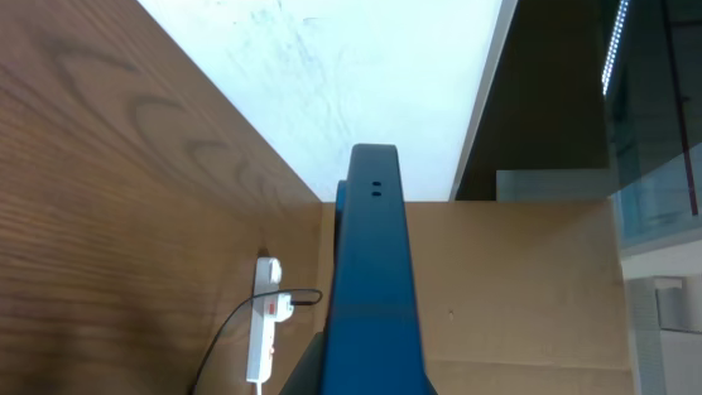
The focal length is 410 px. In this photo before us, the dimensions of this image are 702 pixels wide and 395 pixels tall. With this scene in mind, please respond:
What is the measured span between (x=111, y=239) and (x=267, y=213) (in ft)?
1.302

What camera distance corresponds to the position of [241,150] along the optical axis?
2.138 feet

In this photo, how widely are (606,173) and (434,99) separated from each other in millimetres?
699

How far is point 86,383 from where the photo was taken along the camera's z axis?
344 mm

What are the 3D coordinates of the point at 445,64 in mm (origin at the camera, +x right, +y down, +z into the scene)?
(115, -161, 499)

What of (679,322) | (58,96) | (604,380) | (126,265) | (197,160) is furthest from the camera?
(679,322)

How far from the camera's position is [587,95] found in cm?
79.8

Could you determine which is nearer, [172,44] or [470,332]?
[172,44]

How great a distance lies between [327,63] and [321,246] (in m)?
0.722

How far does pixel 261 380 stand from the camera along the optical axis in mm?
666

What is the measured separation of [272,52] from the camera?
0.488 m

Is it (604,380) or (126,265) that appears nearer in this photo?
(126,265)

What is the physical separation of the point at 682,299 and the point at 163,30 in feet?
11.243

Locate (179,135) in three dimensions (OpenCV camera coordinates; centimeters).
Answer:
(-19.9, -7.2, 48.5)

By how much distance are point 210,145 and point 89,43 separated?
21.7cm

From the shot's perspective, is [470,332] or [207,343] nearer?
[207,343]

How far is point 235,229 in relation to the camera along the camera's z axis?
2.073 feet

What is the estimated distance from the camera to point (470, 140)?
2.364 feet

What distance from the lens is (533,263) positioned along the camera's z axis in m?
1.005

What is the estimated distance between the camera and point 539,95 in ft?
2.610

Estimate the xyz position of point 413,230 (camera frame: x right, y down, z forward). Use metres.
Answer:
(0.170, 0.089, 1.104)

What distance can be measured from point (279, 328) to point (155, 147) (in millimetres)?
510

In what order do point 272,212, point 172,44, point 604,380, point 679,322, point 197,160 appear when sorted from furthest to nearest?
point 679,322, point 604,380, point 272,212, point 197,160, point 172,44
